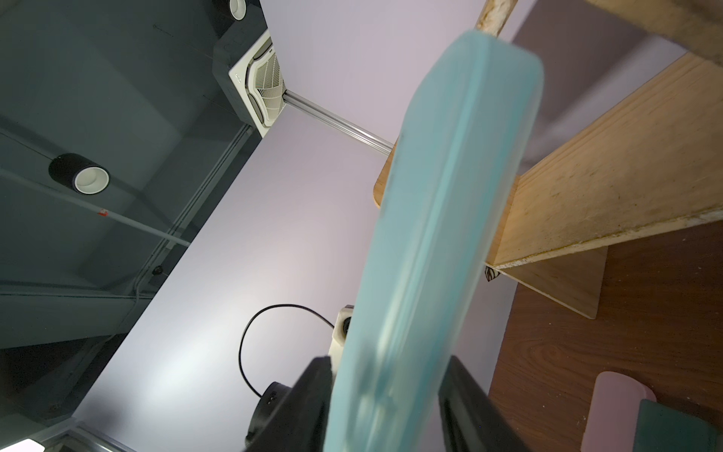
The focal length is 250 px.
i need the depth for the point at x=286, y=365
Answer in centimetres. -> 69.9
Which sits further from the lens, the point at x=519, y=129 or the point at x=296, y=317? -> point at x=296, y=317
At what distance from the camera does the point at x=342, y=295 appear? Answer in centimetres. -> 75.3
Which is at less depth: the point at x=144, y=379 or the point at x=362, y=412? -> point at x=362, y=412
What distance separates the point at x=145, y=381 from the camera? Answer in centimetres. -> 65.9
